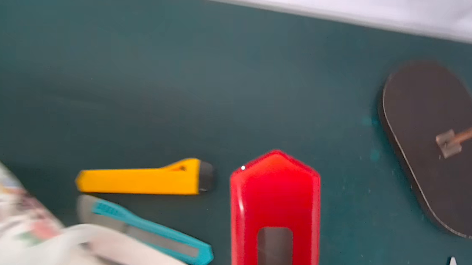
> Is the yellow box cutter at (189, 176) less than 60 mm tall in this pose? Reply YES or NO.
YES
